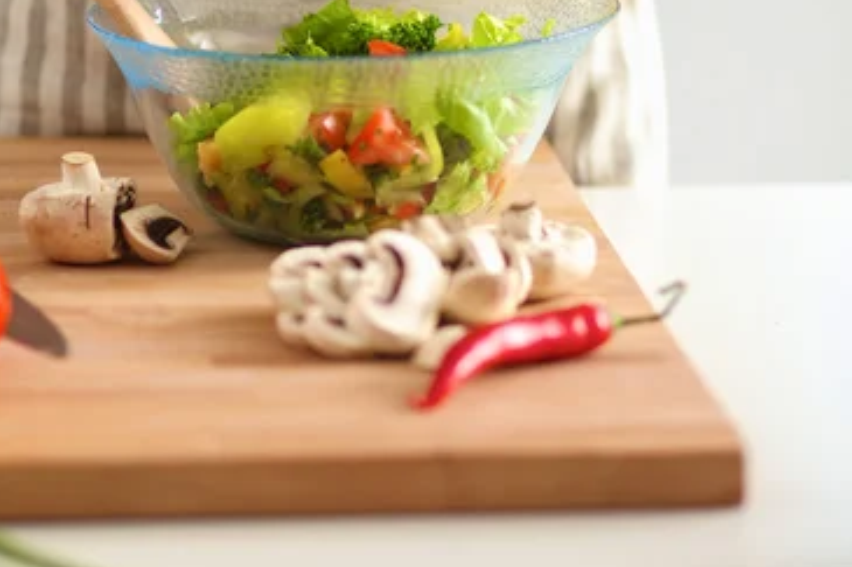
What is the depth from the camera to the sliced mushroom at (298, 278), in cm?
144.7
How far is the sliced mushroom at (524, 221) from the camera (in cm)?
150.2
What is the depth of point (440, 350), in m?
1.411
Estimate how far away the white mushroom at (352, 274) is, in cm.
143.7
